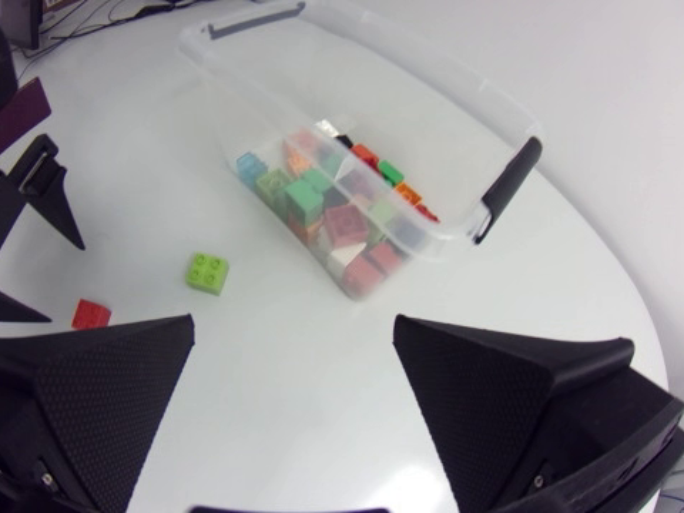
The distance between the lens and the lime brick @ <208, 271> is 280 mm.
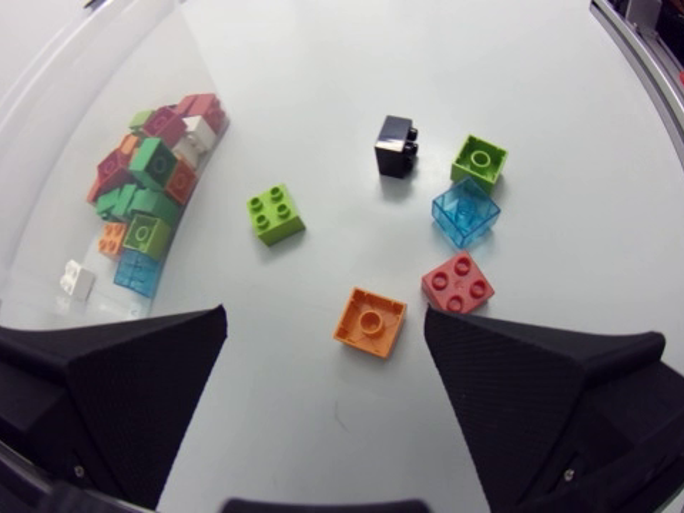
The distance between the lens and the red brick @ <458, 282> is 173 mm.
